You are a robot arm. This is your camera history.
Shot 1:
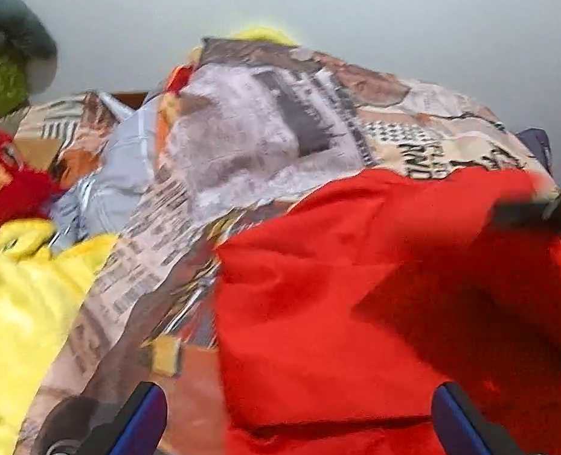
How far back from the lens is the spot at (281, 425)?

Around 8.6 inches.

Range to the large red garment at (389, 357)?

Around 9.9 inches.

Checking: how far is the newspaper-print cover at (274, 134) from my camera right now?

Around 19.2 inches.

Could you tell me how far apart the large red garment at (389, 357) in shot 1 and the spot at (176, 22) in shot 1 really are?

Around 54.2 inches.

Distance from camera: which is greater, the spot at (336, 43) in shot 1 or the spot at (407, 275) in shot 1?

The spot at (336, 43) in shot 1.

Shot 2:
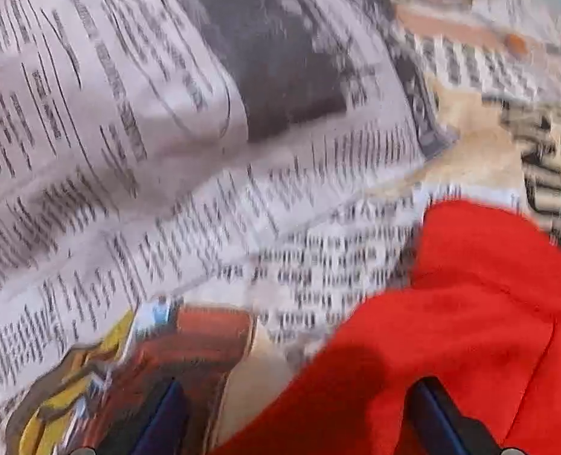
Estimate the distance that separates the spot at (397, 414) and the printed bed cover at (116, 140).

Around 5.2 inches.

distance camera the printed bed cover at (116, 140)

Around 4.9 inches.

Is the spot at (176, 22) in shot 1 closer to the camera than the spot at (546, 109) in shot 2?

No.

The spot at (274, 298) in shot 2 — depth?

Around 5.7 inches.

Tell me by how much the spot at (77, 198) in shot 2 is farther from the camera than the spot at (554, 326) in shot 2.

Around 1.6 inches.

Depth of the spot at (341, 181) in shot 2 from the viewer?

Around 7.0 inches.

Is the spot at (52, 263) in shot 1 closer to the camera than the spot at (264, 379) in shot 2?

No.

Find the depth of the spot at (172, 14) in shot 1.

Around 46.4 inches.

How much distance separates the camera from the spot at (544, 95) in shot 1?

Around 51.3 inches.

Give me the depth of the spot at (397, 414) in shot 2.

Around 3.6 inches.

